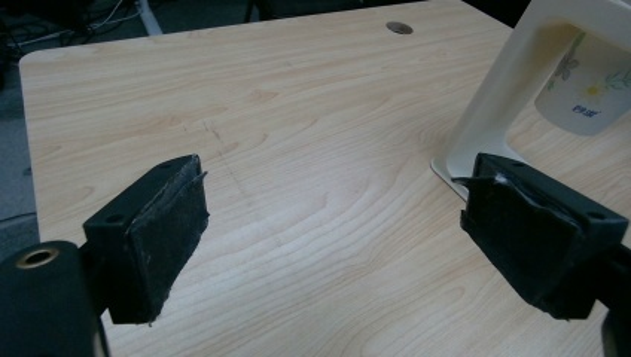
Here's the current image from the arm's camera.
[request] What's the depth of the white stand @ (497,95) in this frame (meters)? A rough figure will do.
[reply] 0.28
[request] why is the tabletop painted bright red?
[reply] it isn't red, the tabletop is a light wood-grain colour.
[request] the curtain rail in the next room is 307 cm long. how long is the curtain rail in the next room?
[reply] the curtain rail is 307 cm long.
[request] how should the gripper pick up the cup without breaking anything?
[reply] grip gently and lift it slowly
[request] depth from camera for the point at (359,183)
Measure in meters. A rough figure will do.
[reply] 0.32
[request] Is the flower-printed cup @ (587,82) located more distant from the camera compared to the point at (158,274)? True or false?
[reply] True.
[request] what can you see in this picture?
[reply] a table, a white stand, a flower-patterned cup, black gripper fingers, some cables
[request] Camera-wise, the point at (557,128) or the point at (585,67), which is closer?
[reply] point at (585,67)
